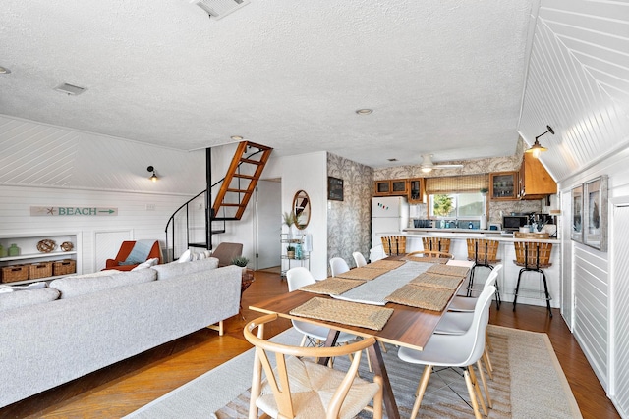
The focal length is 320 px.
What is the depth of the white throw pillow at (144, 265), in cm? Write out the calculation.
Endpoints: (131, 271), (159, 258)
Physical size ~ 32.4 cm
Size in pixels = sqrt((159 - 131)**2 + (271 - 258)**2) = 31 px
Depth = focal length * physical size / size in pixels = 320 * 32.4 / 31 = 334.5 cm
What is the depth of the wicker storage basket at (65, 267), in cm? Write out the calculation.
Endpoints: (52, 268), (76, 266)
Physical size ~ 38.4 cm
Size in pixels = sqrt((76 - 52)**2 + (268 - 266)**2) = 24 px
Depth = focal length * physical size / size in pixels = 320 * 38.4 / 24 = 512.0 cm
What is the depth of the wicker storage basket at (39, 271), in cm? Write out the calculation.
Endpoints: (28, 270), (52, 270)
Physical size ~ 36.9 cm
Size in pixels = 52 - 28 = 24 px
Depth = focal length * physical size / size in pixels = 320 * 36.9 / 24 = 492.0 cm
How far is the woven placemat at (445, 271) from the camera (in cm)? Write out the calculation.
Endpoints: (428, 268), (468, 273)
Physical size ~ 35.0 cm
Size in pixels = sqrt((468 - 428)**2 + (273 - 268)**2) = 40 px
Depth = focal length * physical size / size in pixels = 320 * 35.0 / 40 = 280.0 cm
